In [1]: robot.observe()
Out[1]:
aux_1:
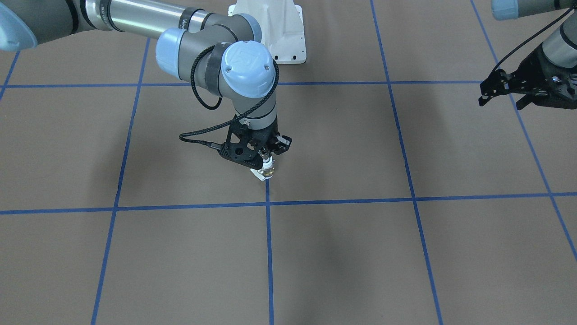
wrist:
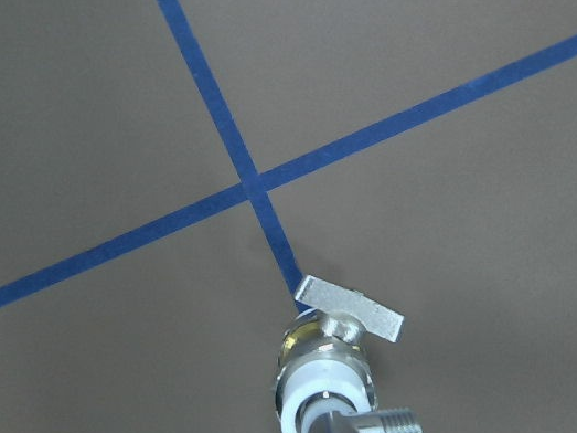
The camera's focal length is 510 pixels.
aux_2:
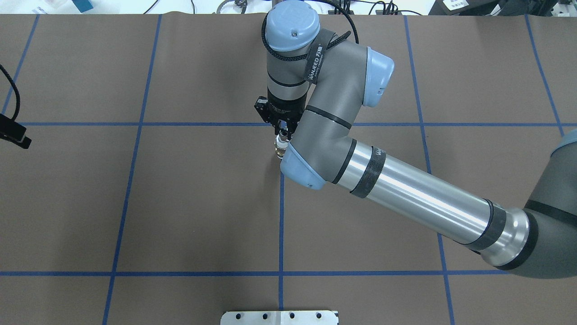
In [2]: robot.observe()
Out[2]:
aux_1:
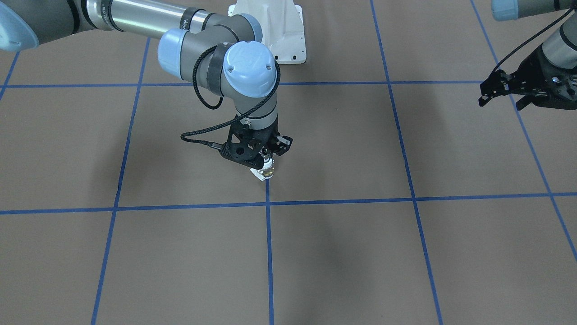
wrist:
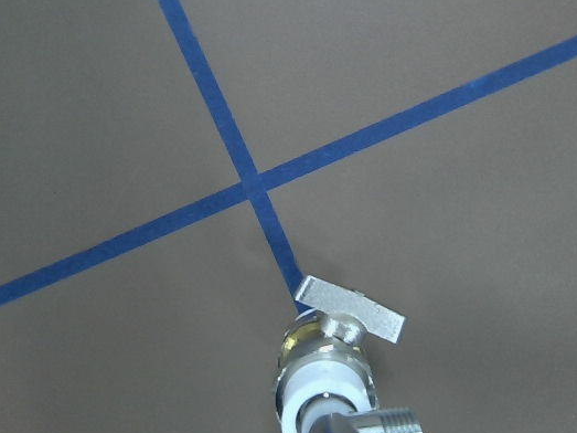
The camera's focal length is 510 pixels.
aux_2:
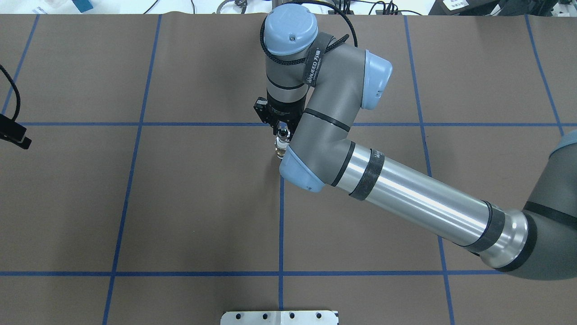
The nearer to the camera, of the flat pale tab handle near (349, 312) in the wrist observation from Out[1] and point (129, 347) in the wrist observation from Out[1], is the flat pale tab handle near (349, 312) in the wrist observation from Out[1].
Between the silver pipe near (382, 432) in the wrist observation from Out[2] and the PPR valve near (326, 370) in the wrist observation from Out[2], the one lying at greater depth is the PPR valve.
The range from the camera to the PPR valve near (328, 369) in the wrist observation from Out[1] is 19cm.
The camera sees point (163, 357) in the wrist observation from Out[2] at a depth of 28cm.
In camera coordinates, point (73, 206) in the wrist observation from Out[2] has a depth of 27cm.
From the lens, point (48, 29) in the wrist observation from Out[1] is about 26cm away.
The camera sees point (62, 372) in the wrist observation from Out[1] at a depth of 28cm.
